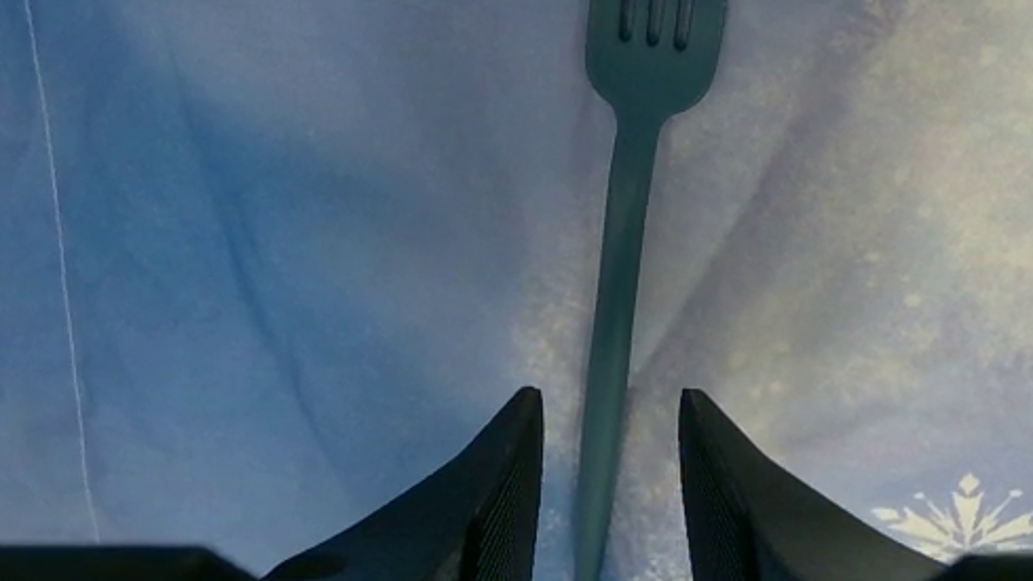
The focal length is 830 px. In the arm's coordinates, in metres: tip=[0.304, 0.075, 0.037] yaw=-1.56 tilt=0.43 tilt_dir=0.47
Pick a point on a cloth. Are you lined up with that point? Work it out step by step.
Cloth: at (279, 127)
Going straight down, the gripper lands at: (631, 350)
Gap right in the picture ≈ -0.071 m
Gap up in the picture ≈ 0.042 m
Picture right, in the arm's axes = (cos(yaw), sin(yaw)) = (cos(-1.56), sin(-1.56)) = (0.011, -1.000)
Picture up, in the arm's axes = (-sin(yaw), cos(yaw)) = (1.000, 0.011)
Move = gap right * picture right + gap up * picture up = -0.071 * (0.011, -1.000) + 0.042 * (1.000, 0.011) = (0.041, 0.071) m
Target = tip + move = (0.304, 0.075) + (0.041, 0.071) = (0.345, 0.146) m
Length of the move = sqrt(0.041^2 + 0.071^2) = 0.082 m
Lined up (within 0.02 m)? 0.082 >= 0.02, so no
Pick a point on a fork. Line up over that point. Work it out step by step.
Fork: at (655, 9)
Going straight down, the gripper lands at: (631, 350)
Gap right in the picture ≈ 0.004 m
Gap up in the picture ≈ 0.066 m
Picture right, in the arm's axes = (cos(yaw), sin(yaw)) = (cos(-1.56), sin(-1.56)) = (0.011, -1.000)
Picture up, in the arm's axes = (-sin(yaw), cos(yaw)) = (1.000, 0.011)
Move = gap right * picture right + gap up * picture up = 0.004 * (0.011, -1.000) + 0.066 * (1.000, 0.011) = (0.066, -0.003) m
Target = tip + move = (0.304, 0.075) + (0.066, -0.003) = (0.370, 0.072) m
Length of the move = sqrt(0.066^2 + (-0.003)^2) = 0.066 m
Lined up before moving (within 0.02 m)? 0.066 >= 0.02, so no
